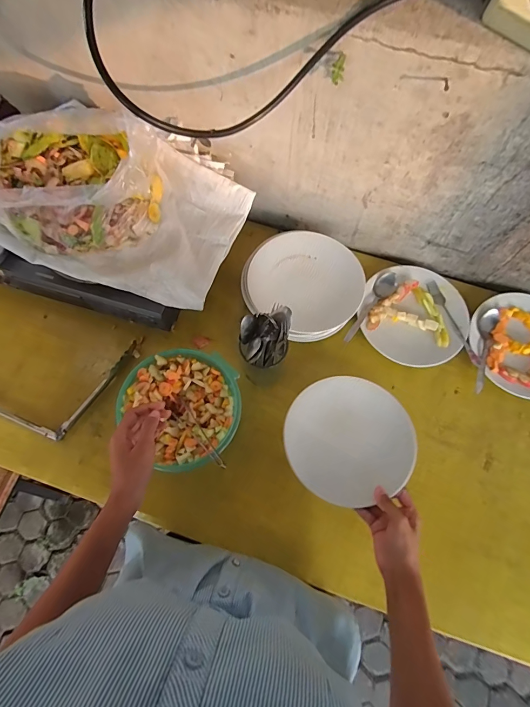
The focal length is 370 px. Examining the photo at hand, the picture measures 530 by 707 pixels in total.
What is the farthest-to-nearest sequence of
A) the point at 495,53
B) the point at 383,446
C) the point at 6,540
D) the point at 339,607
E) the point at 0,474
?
the point at 6,540 > the point at 0,474 > the point at 383,446 > the point at 339,607 > the point at 495,53

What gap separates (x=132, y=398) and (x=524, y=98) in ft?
2.116

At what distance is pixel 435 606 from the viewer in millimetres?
554

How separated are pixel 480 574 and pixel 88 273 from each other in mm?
774

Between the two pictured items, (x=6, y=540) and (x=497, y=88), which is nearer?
(x=497, y=88)

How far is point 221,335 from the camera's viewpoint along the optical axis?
0.740 metres

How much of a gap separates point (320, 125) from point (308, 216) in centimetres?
20.5

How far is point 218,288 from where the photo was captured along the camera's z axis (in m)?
0.750

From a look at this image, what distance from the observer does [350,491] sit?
0.558m

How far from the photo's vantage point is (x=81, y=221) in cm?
53.8

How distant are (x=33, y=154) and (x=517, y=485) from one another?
3.019 feet

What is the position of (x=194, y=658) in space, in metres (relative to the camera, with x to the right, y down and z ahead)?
(-0.047, 0.202, 0.246)

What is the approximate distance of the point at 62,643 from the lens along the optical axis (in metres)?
0.240

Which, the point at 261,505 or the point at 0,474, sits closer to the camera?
the point at 261,505

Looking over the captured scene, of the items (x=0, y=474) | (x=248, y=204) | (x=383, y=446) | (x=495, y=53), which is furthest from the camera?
(x=0, y=474)

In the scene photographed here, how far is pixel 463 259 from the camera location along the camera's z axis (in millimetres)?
704

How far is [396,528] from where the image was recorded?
49.8 cm

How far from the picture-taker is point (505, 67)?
0.401 m

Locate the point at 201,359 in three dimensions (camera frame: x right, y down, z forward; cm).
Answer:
(-10.9, 0.9, 63.0)

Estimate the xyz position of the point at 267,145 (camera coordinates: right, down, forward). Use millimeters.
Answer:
(3, -339, 604)

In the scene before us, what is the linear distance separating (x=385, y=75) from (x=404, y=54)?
0.029 metres

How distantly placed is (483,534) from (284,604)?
36.0cm

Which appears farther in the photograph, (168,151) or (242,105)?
(168,151)
